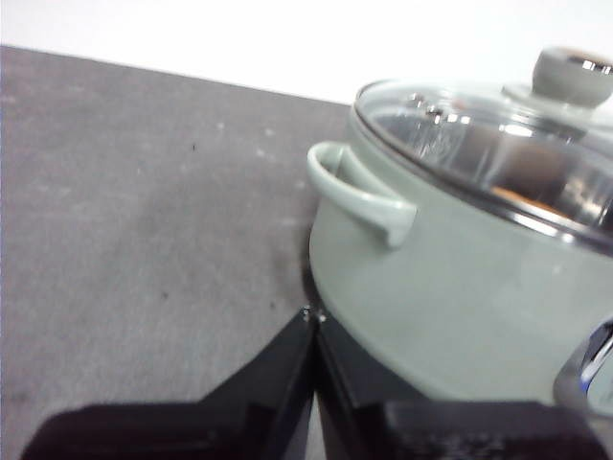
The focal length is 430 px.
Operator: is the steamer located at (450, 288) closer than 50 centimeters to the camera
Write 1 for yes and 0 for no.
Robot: 1
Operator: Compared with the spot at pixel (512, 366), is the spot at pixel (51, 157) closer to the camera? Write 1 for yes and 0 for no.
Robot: 0
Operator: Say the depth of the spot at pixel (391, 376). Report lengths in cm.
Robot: 8.8
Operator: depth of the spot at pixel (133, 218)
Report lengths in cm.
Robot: 36.0
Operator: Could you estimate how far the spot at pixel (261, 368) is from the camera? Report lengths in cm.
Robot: 9.1
